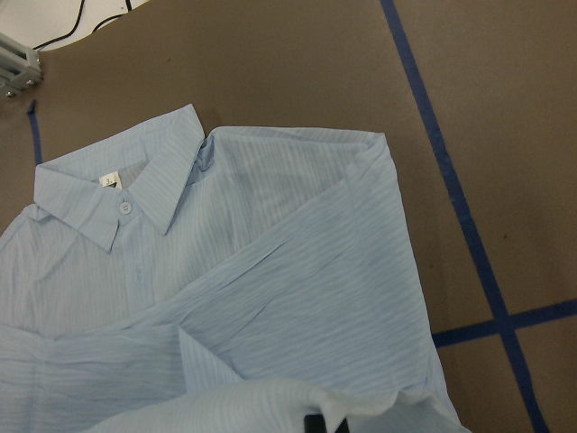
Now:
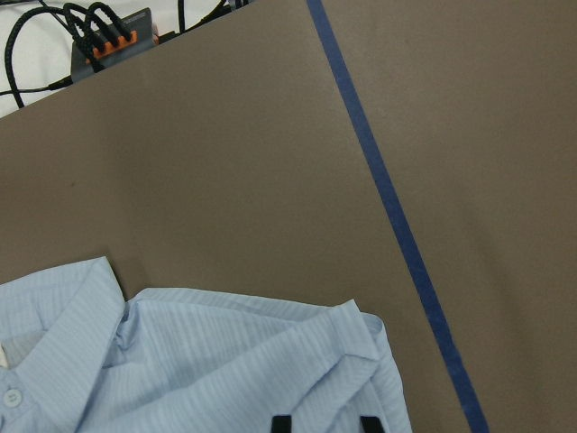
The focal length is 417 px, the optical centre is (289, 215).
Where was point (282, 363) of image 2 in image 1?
[315, 172]
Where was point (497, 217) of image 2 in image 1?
[489, 55]
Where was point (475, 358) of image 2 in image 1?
[463, 162]
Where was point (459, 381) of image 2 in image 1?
[449, 179]
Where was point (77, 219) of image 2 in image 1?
[171, 83]
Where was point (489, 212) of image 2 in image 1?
[482, 52]
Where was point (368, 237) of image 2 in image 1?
[385, 79]
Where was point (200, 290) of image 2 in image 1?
[258, 127]
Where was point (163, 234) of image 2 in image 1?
[232, 89]
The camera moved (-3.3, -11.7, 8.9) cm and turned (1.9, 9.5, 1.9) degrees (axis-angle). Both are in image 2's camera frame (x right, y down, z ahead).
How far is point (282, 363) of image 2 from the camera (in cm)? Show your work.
Same point in image 1: (315, 172)
Lens distortion: small
Corrected for the turn = (315, 172) rotated by (-1.9, -9.5, -1.9) degrees = (244, 186)
Parallax in y = 186 − 363 = -177 px
Pixels from centre = 186 − 215 = -29 px
Depth = (focal length × move down − pixels from centre × move ahead) ÷ parallax = (417 × (-11.7) − (-29) × 8.9) ÷ (-177) = (-4878.9 − (-258.1)) ÷ (-177) = -4620.8 ÷ (-177) = 26.1 cm
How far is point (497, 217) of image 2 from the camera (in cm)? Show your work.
Same point in image 1: (489, 55)
Lens distortion: small
Corrected for the turn = (489, 55) rotated by (-1.9, -9.5, -1.9) degrees = (403, 75)
Parallax in y = 75 − 217 = -142 px
Pixels from centre = 75 − 215 = -140 px
Depth = (focal length × move down − pixels from centre × move ahead) ÷ parallax = (417 × (-11.7) − (-140) × 8.9) ÷ (-142) = (-4878.9 − (-1246)) ÷ (-142) = -3632.9 ÷ (-142) = 25.6 cm
